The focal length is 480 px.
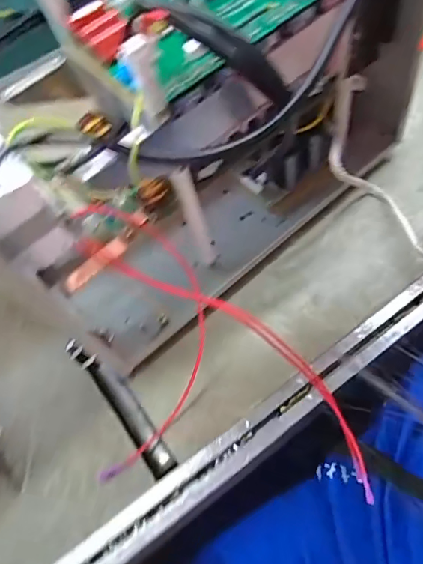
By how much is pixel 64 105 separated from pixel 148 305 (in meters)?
0.220

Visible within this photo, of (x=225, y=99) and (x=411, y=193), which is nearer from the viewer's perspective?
(x=225, y=99)

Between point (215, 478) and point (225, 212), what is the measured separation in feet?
1.009

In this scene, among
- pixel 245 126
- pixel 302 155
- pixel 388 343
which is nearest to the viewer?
pixel 245 126

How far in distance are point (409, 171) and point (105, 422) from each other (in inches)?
18.70

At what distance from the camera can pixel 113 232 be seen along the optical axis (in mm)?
452

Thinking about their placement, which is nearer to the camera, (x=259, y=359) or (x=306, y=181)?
(x=259, y=359)

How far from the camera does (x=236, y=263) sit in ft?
1.848

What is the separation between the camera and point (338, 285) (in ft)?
1.815

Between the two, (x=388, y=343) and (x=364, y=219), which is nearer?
(x=388, y=343)

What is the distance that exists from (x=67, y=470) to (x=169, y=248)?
0.252 meters

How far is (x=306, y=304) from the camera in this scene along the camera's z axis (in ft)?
1.789

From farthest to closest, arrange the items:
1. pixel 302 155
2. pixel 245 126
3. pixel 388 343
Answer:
pixel 302 155, pixel 388 343, pixel 245 126

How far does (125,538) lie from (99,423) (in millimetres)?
116

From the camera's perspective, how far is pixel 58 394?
21.92 inches

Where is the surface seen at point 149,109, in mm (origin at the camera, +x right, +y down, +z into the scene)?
(-42, -123, 359)

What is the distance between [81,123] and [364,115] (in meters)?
0.326

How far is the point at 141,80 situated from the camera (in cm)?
34.3

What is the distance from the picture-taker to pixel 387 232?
563 millimetres

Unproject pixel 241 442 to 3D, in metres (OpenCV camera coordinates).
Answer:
(0.034, 0.167, 0.497)

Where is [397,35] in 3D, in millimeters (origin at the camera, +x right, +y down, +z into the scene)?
(201, -262, 502)

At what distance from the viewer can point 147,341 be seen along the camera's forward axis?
54.1 centimetres

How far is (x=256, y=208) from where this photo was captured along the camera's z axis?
596 millimetres
